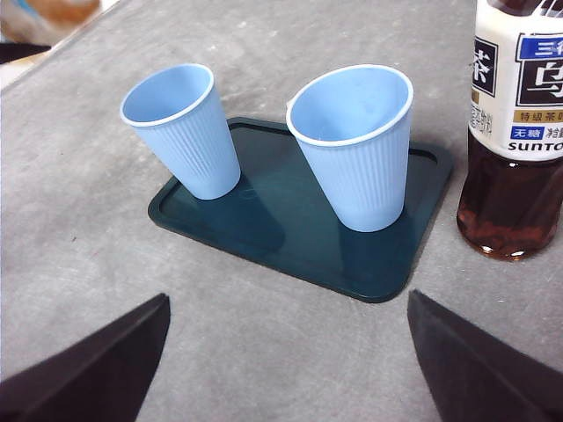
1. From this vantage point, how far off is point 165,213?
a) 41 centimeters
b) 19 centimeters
a) 41 centimeters
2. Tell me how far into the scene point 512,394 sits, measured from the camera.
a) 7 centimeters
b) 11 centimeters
a) 7 centimeters
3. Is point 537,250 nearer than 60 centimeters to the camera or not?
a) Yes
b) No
a) Yes
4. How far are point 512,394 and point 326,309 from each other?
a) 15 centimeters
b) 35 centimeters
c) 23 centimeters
c) 23 centimeters
